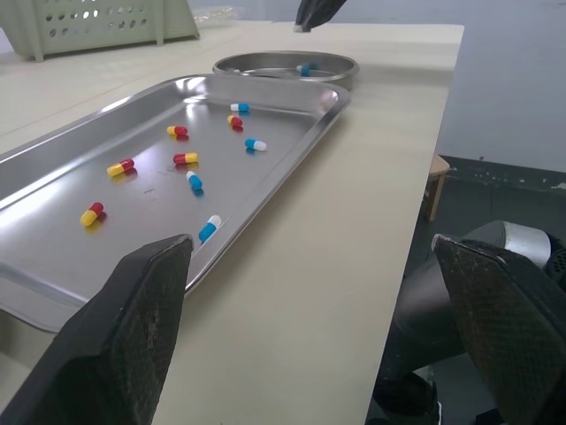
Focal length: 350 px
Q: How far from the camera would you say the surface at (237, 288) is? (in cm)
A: The surface at (237, 288) sits about 17.0 centimeters away.
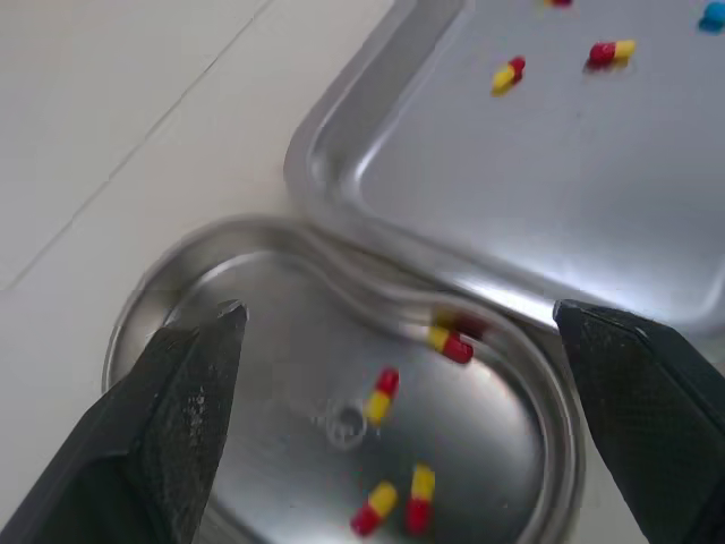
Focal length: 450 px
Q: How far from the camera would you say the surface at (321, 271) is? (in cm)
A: The surface at (321, 271) sits about 18.6 centimeters away.
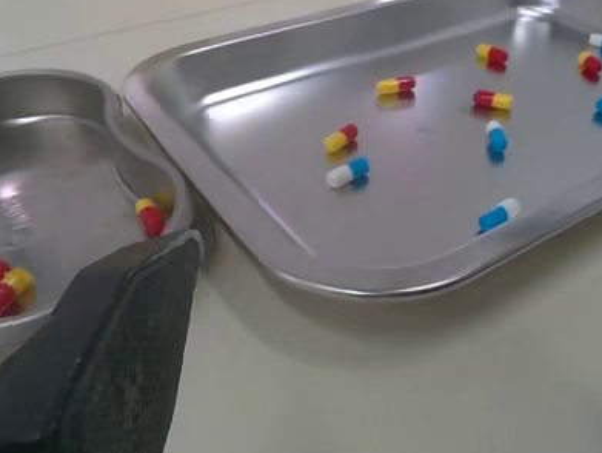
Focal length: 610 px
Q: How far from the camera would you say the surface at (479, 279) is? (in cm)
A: The surface at (479, 279) sits about 19.2 centimeters away.
